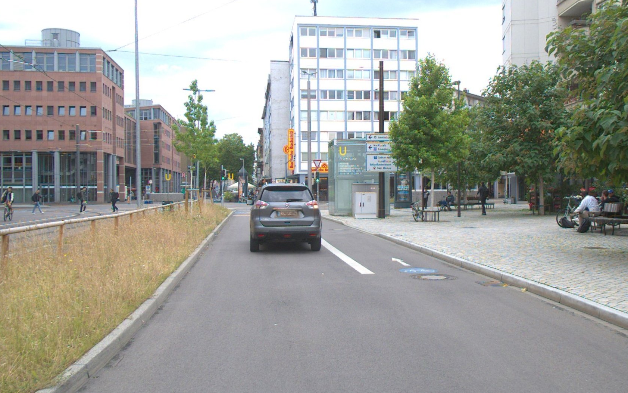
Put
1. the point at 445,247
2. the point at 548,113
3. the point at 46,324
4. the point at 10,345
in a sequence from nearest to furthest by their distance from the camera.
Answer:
the point at 10,345 → the point at 46,324 → the point at 445,247 → the point at 548,113

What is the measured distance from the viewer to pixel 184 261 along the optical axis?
12.2 metres

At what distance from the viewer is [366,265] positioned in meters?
12.7

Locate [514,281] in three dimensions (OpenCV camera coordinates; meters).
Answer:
(3.36, 1.36, 9.99)

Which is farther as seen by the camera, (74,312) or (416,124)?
(416,124)

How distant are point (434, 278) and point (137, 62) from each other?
50.8 feet

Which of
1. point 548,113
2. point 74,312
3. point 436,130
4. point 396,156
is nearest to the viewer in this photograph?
point 74,312

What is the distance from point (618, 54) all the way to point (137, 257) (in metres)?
9.38

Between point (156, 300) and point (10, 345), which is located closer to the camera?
point (10, 345)

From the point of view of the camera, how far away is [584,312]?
776 centimetres

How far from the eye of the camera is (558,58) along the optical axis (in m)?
13.3

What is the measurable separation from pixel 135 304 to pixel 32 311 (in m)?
1.23

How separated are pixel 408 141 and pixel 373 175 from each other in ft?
25.5

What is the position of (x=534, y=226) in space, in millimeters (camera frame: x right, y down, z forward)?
(8636, 1121, 23358)

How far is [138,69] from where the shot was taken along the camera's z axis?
22227 millimetres

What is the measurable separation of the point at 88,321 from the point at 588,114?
32.3 ft

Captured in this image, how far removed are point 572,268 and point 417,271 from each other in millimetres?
2976

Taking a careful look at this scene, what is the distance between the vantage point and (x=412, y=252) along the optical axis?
1531 cm

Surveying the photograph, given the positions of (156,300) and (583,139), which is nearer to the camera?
(156,300)

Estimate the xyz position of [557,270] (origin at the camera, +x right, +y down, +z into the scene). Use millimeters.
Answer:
(4392, 1268, 10741)

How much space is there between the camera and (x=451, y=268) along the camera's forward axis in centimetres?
1228

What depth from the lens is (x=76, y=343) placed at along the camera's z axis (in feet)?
18.1

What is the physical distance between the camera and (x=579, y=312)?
7794mm
